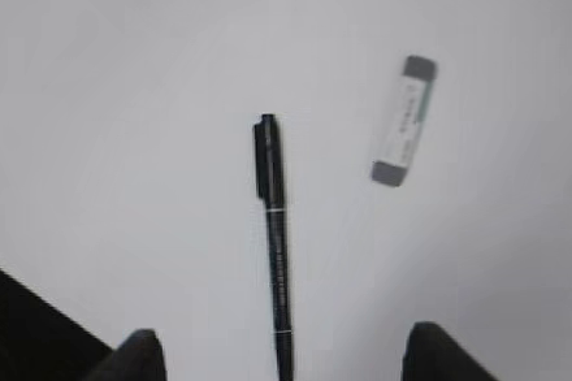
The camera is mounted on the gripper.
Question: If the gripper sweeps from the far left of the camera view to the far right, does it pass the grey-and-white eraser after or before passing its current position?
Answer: After

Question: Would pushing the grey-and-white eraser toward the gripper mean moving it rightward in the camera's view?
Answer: No

